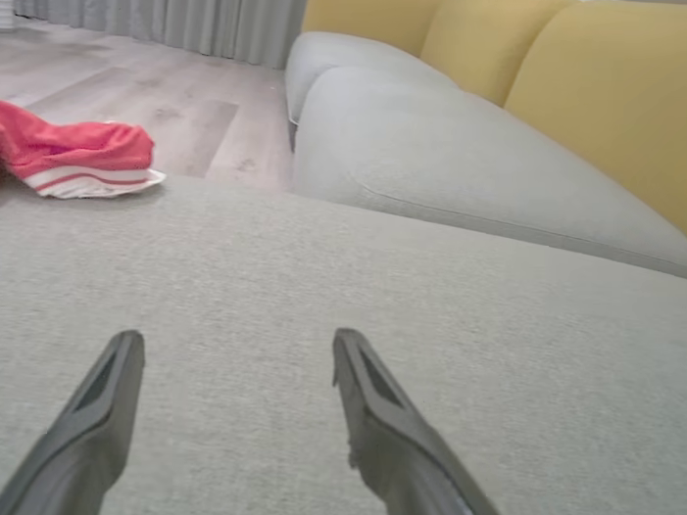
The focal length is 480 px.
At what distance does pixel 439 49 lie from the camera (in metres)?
2.449

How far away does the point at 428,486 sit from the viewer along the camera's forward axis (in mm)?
70

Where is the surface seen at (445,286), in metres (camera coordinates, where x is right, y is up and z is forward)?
(0.068, -0.021, 0.353)

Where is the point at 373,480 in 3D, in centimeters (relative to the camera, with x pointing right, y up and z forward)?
(0.5, -3.9, 8.3)

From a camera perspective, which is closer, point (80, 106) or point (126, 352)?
point (126, 352)

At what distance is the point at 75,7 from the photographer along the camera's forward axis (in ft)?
10.583

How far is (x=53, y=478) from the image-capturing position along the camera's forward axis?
0.059 m

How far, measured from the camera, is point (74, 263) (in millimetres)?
259

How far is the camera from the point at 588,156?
4.010ft

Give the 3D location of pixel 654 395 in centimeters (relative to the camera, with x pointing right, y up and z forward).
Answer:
(17.6, -8.0, 30.7)

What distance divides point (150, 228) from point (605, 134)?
112.4 centimetres

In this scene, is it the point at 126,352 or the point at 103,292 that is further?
the point at 103,292

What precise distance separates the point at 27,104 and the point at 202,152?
0.702m

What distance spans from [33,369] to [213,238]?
16.3 centimetres

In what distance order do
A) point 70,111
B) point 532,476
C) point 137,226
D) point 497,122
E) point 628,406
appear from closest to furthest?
1. point 532,476
2. point 628,406
3. point 137,226
4. point 497,122
5. point 70,111

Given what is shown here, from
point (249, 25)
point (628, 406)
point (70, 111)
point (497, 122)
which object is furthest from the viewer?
point (249, 25)

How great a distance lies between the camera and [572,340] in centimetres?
33.4

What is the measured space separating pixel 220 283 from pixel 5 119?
215 millimetres

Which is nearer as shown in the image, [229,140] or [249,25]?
[229,140]

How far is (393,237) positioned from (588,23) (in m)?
1.270

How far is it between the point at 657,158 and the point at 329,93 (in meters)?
0.694

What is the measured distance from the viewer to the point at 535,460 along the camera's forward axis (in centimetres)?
23.4

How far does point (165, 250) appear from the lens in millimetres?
298
